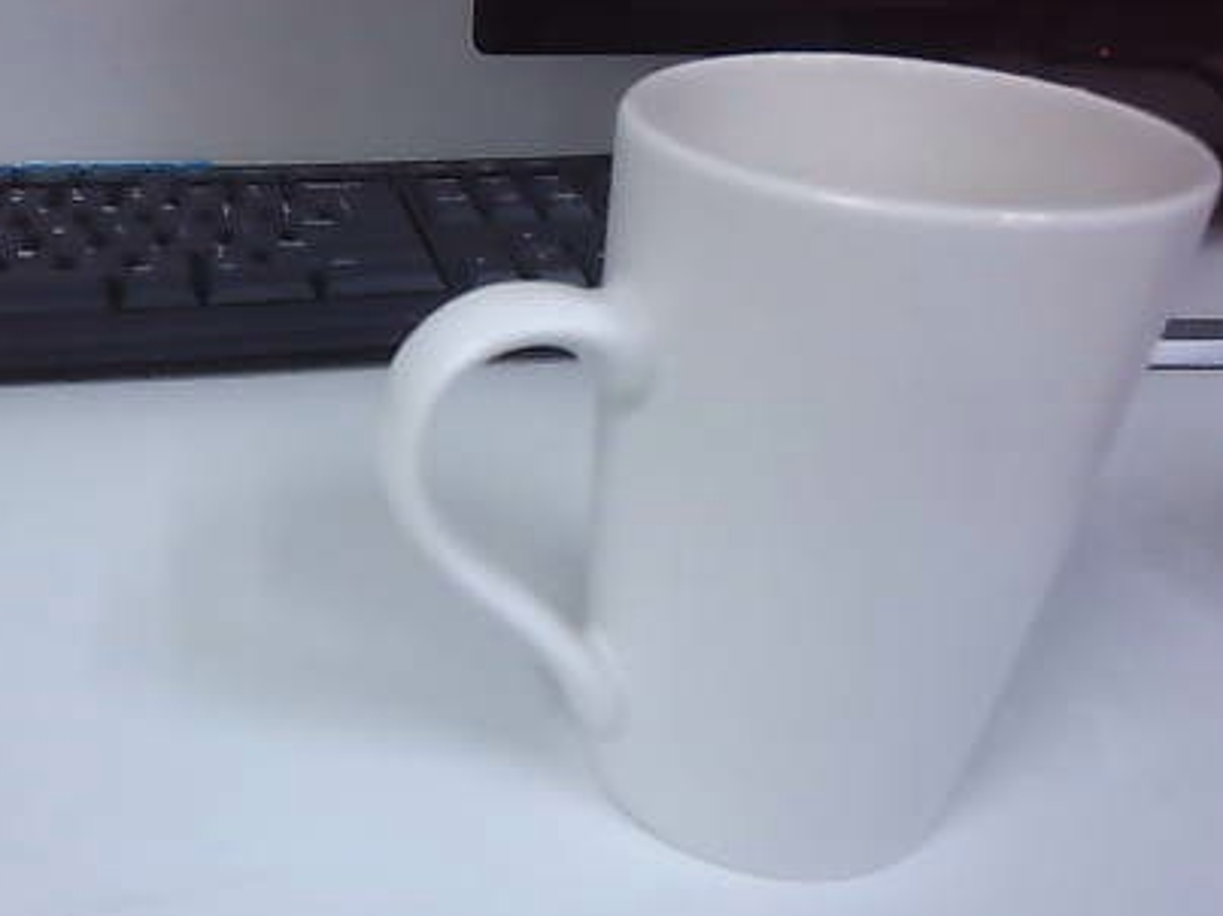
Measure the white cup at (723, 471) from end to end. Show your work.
Real span: about 13.1 cm
Opposite edges: (595, 752), (910, 62)
Span in the image = sqrt((910 - 595)^2 + (752 - 62)^2) = 759 px
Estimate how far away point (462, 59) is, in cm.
58.0
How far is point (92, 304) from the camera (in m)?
0.387
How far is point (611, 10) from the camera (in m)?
0.403
